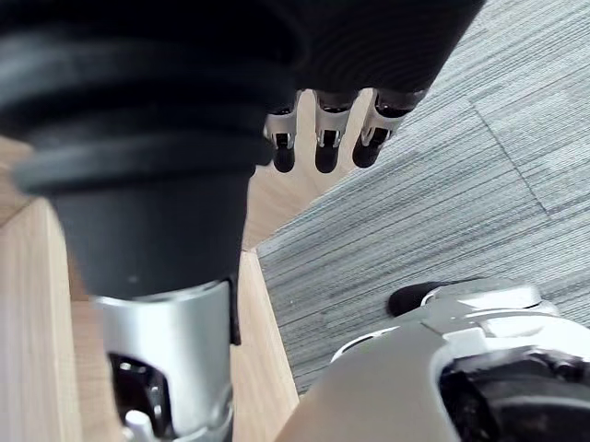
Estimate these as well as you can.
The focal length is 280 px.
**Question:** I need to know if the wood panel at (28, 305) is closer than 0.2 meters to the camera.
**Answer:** No.

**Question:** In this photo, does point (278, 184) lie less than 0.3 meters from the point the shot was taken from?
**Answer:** No.

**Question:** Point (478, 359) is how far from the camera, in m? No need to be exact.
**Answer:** 0.10 meters.

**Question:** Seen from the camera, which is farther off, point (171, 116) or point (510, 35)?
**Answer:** Point (510, 35).

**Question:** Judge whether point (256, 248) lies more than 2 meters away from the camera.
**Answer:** No.

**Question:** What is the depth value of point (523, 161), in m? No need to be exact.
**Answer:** 0.55 meters.

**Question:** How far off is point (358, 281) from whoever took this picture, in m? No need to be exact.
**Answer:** 0.63 meters.

